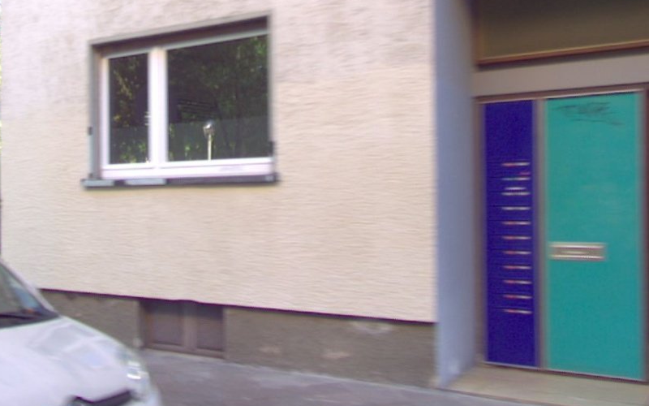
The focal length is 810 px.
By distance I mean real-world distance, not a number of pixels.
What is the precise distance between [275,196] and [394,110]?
117cm

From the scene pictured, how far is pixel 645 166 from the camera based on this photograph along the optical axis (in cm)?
616

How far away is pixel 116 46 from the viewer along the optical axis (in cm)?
742

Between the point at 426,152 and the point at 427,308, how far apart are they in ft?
3.51

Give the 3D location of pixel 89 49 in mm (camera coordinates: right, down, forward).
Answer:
(-2218, -1418, 7401)

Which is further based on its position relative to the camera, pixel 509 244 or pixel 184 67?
pixel 184 67

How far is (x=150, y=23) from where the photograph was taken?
7.03m

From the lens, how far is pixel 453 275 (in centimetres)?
605

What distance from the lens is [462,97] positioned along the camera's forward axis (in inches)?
252

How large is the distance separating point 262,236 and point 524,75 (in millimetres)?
2312

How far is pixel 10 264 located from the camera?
3.97m

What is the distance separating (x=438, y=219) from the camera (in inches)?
233

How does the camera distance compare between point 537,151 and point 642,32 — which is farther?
point 537,151

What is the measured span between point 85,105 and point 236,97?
4.20 m

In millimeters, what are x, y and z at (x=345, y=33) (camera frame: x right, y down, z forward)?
(137, -1227, 6172)

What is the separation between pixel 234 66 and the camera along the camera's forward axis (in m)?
11.3

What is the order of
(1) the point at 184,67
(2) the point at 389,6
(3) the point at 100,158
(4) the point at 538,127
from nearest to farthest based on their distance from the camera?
1. (2) the point at 389,6
2. (4) the point at 538,127
3. (3) the point at 100,158
4. (1) the point at 184,67

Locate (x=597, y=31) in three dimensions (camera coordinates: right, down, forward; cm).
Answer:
(190, -119, 623)

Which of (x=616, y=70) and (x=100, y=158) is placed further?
(x=100, y=158)

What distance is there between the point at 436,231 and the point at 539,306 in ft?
3.81

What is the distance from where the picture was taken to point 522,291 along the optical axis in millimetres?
6542

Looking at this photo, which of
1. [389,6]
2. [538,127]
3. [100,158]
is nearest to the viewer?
[389,6]

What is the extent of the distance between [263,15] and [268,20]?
60 mm
